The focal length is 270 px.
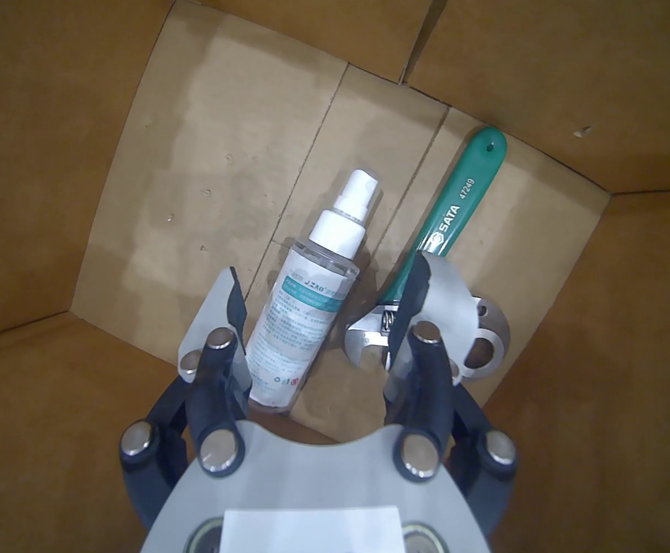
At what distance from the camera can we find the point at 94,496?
0.291 ft

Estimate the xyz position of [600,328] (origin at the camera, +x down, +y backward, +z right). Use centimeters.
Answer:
(2.7, -13.1, 13.4)

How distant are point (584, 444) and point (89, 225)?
0.292m

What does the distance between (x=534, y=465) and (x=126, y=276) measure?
0.829 feet

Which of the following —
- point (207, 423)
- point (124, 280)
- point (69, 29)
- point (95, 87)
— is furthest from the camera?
point (124, 280)

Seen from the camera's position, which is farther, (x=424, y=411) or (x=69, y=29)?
(x=69, y=29)

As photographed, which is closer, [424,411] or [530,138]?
[424,411]

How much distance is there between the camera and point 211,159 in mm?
148

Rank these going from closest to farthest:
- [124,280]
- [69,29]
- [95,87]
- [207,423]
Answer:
[207,423], [69,29], [95,87], [124,280]

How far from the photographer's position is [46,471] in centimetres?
8.6

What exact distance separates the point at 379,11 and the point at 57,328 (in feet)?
0.797

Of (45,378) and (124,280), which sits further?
(124,280)

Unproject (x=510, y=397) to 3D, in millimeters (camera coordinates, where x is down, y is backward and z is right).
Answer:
(75, -162, 107)

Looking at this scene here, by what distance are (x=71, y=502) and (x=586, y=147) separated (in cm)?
27.7

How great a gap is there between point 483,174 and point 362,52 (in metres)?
0.095

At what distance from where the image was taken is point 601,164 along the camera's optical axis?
13.9cm

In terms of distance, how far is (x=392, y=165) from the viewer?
0.498 ft

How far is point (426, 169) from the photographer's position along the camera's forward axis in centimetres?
15.2

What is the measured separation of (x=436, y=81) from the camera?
138mm

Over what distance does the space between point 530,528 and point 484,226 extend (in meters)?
0.151

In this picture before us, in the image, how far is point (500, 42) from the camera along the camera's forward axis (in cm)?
10.1

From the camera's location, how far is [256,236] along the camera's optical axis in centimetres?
15.5

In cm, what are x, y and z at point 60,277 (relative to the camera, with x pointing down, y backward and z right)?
(0.1, -15.1, -17.3)
